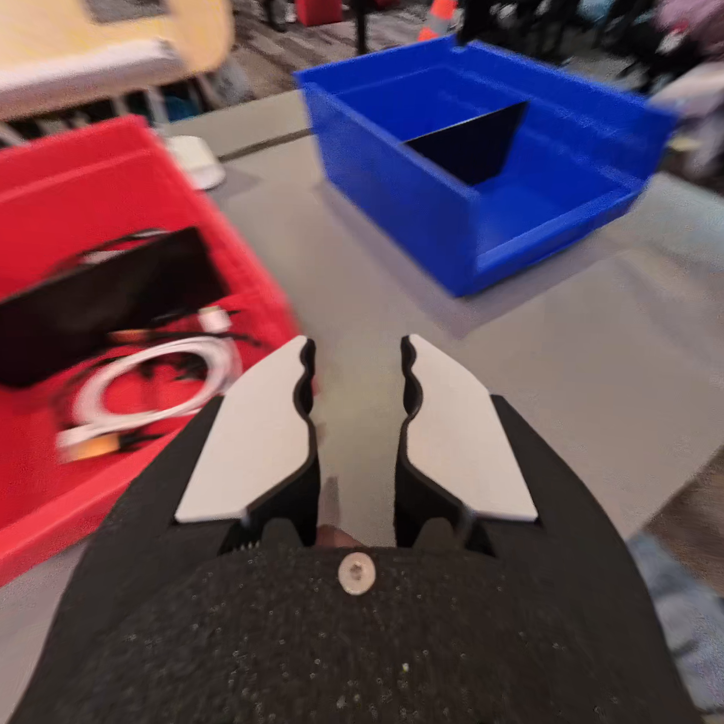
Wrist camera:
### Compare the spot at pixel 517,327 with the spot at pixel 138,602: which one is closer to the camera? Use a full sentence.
Between the spot at pixel 517,327 and the spot at pixel 138,602, the lens is nearest to the spot at pixel 138,602.

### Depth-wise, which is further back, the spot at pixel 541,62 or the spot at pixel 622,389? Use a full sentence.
Depth comparison of the spot at pixel 541,62 and the spot at pixel 622,389: the farther is the spot at pixel 541,62.

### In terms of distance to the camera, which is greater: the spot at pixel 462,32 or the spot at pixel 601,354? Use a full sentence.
Of the spot at pixel 462,32 and the spot at pixel 601,354, the one with the larger depth is the spot at pixel 462,32.

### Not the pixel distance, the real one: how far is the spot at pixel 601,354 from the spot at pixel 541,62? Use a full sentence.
The distance of the spot at pixel 601,354 from the spot at pixel 541,62 is about 339.9 centimeters.

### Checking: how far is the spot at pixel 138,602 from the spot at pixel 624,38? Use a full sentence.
A string stretched from the spot at pixel 138,602 to the spot at pixel 624,38 would measure 239.2 centimeters.

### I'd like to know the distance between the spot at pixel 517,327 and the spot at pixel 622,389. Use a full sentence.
The direct distance between the spot at pixel 517,327 and the spot at pixel 622,389 works out to 8.6 centimeters.

